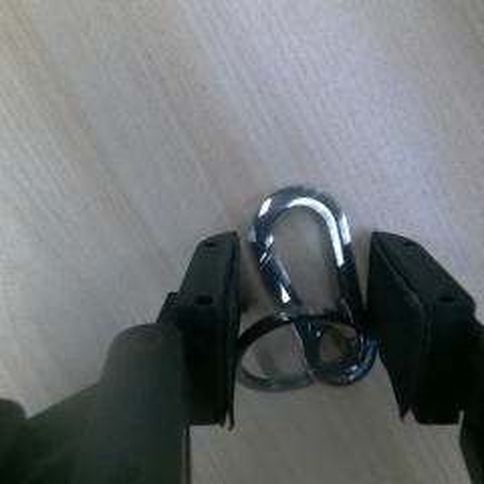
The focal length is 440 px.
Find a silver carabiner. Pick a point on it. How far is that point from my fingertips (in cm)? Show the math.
Where the fingertips would meet: at (300, 267), depth ≈ 11.2 cm
Silver carabiner: at (297, 196), depth ≈ 10.7 cm
Forward = object depth - fingertip depth = 10.7 - 11.2 = -0.5 cm
Right of the fingertips ≈ -0.1 cm
Down from the fingertips ≈ -1.8 cm
Distance = √(forward² + right² + down²) = √((-0.5)² + (-0.1)² + (-1.8)²) = 1.9 cm
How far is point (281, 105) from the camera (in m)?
0.106
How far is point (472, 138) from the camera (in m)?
0.107
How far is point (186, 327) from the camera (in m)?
0.070
